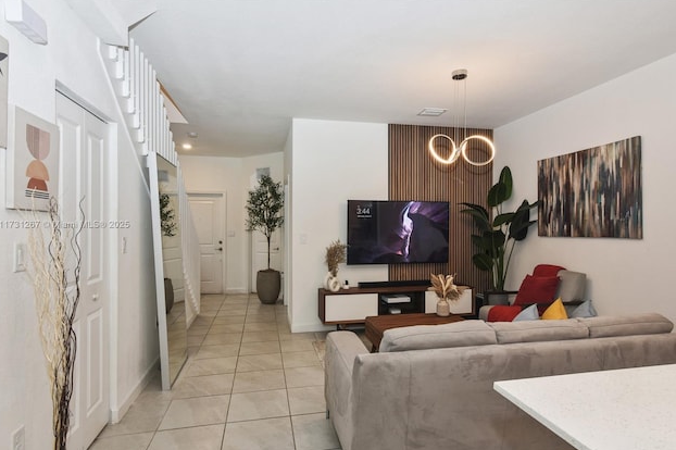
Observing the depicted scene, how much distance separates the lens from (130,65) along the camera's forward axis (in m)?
2.52

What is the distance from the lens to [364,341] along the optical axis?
4031 millimetres

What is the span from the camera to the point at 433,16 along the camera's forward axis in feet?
7.29

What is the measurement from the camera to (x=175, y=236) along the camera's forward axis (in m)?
3.33

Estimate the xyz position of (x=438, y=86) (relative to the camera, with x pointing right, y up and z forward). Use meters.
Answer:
(0.96, 1.33, 3.36)

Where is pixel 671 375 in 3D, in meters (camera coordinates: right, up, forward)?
(1.10, -0.50, 1.16)

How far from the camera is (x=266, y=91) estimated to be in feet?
11.4

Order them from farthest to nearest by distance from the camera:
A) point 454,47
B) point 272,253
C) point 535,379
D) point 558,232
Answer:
point 272,253 → point 558,232 → point 454,47 → point 535,379

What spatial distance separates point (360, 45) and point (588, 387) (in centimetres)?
243

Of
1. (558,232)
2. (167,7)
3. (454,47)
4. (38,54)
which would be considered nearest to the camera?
(38,54)

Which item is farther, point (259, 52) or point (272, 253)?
point (272, 253)

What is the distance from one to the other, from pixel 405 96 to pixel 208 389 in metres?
3.30

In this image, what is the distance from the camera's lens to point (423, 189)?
477 cm

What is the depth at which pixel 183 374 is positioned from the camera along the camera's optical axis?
319 centimetres

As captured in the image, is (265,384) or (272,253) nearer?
(265,384)

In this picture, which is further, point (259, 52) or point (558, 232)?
point (558, 232)

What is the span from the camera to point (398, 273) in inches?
185

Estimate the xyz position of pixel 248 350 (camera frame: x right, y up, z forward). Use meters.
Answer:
(-0.97, -1.36, 3.80)

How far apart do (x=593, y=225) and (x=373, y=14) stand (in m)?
2.86

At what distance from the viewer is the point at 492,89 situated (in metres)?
3.45

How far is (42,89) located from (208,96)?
6.84 ft

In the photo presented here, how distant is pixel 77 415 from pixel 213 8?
2524 millimetres

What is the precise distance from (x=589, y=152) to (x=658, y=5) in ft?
5.04
